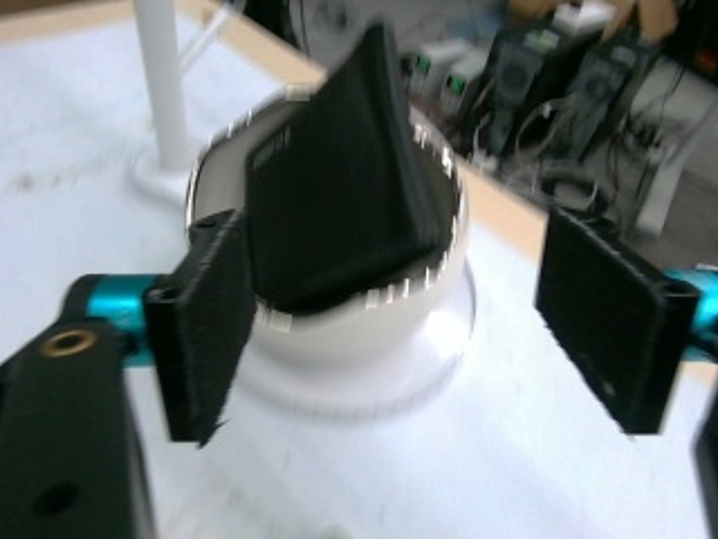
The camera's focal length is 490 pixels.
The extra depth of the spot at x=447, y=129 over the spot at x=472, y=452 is one hundred thirty-three centimetres.
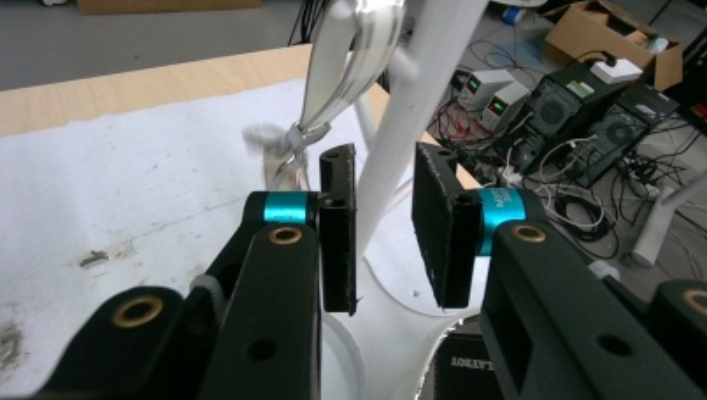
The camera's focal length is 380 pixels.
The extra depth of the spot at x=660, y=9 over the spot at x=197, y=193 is two hundred five centimetres.
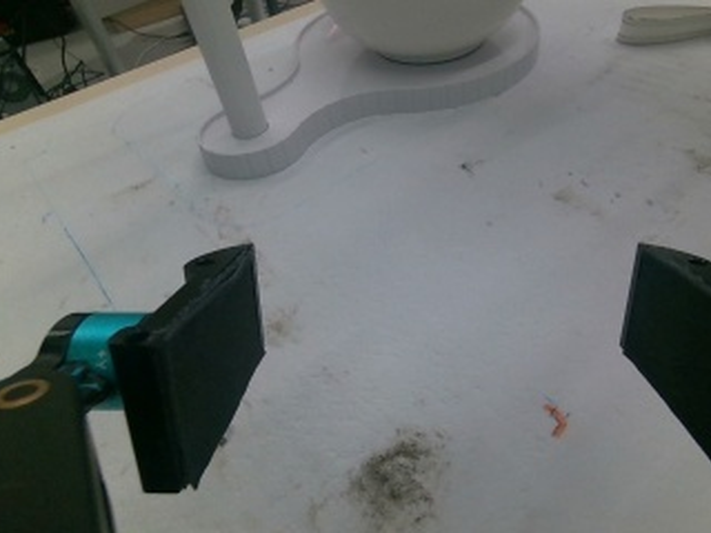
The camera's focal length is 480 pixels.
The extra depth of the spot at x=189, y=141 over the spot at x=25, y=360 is ten centimetres.
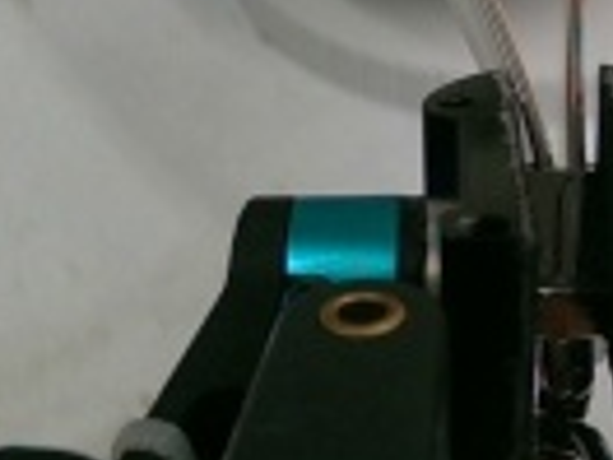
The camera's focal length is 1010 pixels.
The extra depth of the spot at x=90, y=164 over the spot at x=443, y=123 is fourteen centimetres.
